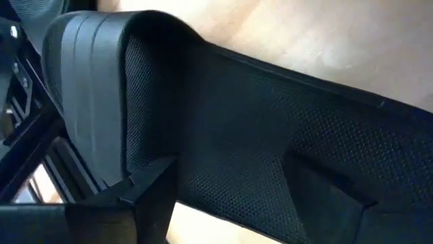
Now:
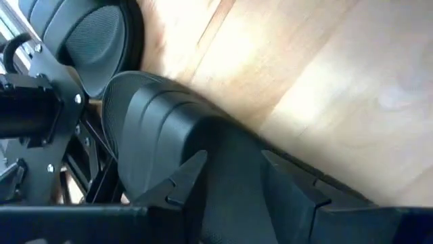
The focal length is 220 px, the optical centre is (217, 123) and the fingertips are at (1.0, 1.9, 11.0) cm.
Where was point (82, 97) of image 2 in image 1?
[18, 30]
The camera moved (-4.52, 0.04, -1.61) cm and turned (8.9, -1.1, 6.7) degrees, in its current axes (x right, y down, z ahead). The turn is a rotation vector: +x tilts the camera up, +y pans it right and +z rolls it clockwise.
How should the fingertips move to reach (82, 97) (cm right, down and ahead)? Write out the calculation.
Same point in image 1: (18, 30)
Lens distortion: small
Without the rotation = (18, 30) rotated by (-8.9, 1.1, -6.7) degrees = (27, 91)
Disparity in x = 27 - 82 = -55 px
Pixels from centre = 27 - 217 = -190 px
Depth = (focal length * move right - pixels from centre * move ahead) / disparity = (220 * (-4.52) - (-190) * (-1.61)) / (-55) = (-994.4 - 305.9) / (-55) = -1300.3 / (-55) = 23.6 cm
Right of the camera: about -14.7 cm
Down from the camera: about -2.8 cm
From the fingertips = (right, down, depth) - fingertips = (-14.7, -2.8, 23.6) - (1.0, 1.9, 11.0) = (-15.7, -4.7, 12.6) cm
Between the fingers? no
